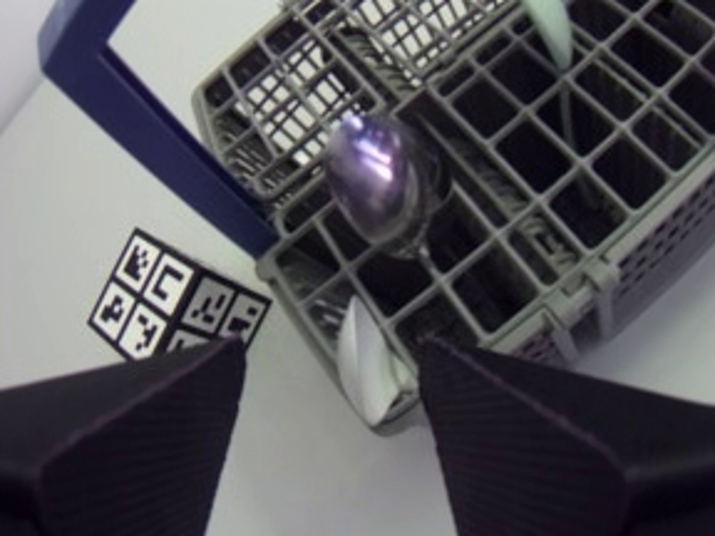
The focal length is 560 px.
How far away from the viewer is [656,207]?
120 millimetres

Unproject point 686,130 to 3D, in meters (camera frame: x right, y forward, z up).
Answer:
(0.083, 0.121, 0.032)

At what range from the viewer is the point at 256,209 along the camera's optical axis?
0.156 metres

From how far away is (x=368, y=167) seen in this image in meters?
0.131

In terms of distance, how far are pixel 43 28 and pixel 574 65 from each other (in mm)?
131

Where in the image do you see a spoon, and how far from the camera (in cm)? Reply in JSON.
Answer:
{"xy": [368, 368], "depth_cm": 13.6}

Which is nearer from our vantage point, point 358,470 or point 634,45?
point 634,45

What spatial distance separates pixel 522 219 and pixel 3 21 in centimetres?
58.2

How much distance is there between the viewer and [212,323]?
270mm

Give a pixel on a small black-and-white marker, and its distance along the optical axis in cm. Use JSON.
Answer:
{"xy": [175, 294], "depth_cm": 25.4}

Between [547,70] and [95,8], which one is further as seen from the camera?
[547,70]

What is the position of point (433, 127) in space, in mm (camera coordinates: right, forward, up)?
(22, 154, 39)

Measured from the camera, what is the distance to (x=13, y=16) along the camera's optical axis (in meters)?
0.469

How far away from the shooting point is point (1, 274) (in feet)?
1.451

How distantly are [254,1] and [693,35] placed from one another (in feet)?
1.158

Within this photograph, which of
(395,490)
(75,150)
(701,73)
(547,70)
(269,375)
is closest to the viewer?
(701,73)

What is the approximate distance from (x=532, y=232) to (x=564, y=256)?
0.011 m

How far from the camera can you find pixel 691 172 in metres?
0.118

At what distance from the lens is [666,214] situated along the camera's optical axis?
119 mm

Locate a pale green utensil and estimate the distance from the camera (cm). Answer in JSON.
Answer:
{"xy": [539, 1], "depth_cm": 12.3}
